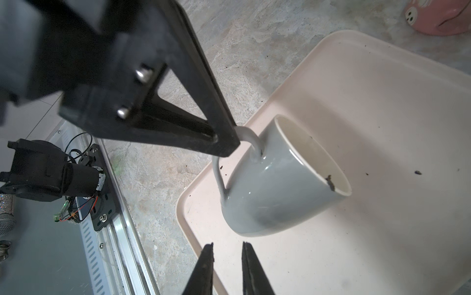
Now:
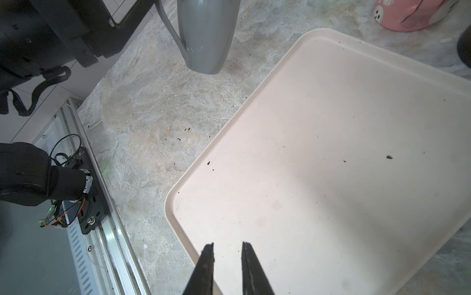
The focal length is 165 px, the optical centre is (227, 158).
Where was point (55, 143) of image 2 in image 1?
[69, 139]
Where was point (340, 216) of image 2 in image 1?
[360, 232]
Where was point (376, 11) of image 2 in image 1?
[409, 13]
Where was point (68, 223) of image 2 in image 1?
[81, 219]
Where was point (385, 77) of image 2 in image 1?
[416, 85]
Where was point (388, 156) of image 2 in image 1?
[416, 172]
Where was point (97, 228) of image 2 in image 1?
[109, 225]
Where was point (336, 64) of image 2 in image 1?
[360, 69]
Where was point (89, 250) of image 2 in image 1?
[101, 247]
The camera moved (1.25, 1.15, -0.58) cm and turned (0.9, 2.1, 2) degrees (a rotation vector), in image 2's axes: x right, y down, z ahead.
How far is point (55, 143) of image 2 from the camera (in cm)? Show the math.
Same point in image 1: (69, 139)
Lens distortion: small
With the camera's turn undone = (69, 139) rotated by (-0.9, -2.1, -2) degrees = (57, 147)
Disparity in y = 147 - 143 = 4 px, too small to triangulate
Depth ~ 47.7 cm
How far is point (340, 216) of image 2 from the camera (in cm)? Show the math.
Same point in image 1: (360, 232)
Lens distortion: small, but non-square pixels can throw off triangulation
Depth ~ 20.0 cm
